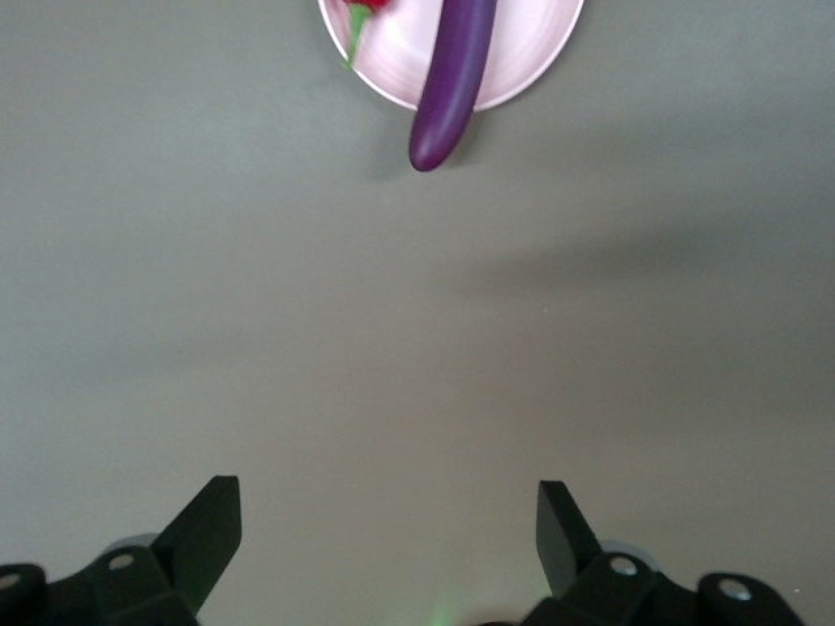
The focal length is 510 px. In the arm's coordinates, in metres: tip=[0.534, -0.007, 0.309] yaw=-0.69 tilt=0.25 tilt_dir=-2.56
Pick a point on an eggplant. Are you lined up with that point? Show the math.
Eggplant: pixel (449, 78)
Where the gripper would land: (435, 275)
Offset right in the image ≈ 0.014 m
Offset up in the image ≈ 0.158 m
Image right, in the arm's axes = (cos(yaw), sin(yaw)) = (cos(-0.69), sin(-0.69)) = (0.771, -0.637)
Image up, in the arm's axes = (-sin(yaw), cos(yaw)) = (0.637, 0.771)
Move = offset right × image right + offset up × image up = 0.014 × (0.771, -0.637) + 0.158 × (0.637, 0.771) = (0.111, 0.113) m
Target = tip + move = (0.534, -0.007) + (0.111, 0.113) = (0.645, 0.106) m
Length of the move = √(0.111² + 0.113²) = 0.158 m
Lined up (within 0.02 m)? 0.158 ≥ 0.02, so no
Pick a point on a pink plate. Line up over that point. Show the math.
Pink plate: pixel (534, 51)
Where the gripper would land: (435, 275)
Offset right in the image ≈ 0.078 m
Offset up in the image ≈ 0.181 m
Image right, in the arm's axes = (cos(yaw), sin(yaw)) = (cos(-0.69), sin(-0.69)) = (0.771, -0.637)
Image up, in the arm's axes = (-sin(yaw), cos(yaw)) = (0.637, 0.771)
Move = offset right × image right + offset up × image up = 0.078 × (0.771, -0.637) + 0.181 × (0.637, 0.771) = (0.175, 0.090) m
Target = tip + move = (0.534, -0.007) + (0.175, 0.090) = (0.709, 0.083) m
Length of the move = √(0.175² + 0.090²) = 0.197 m
Already lined up (within 0.02 m)? 0.197 ≥ 0.02, so no
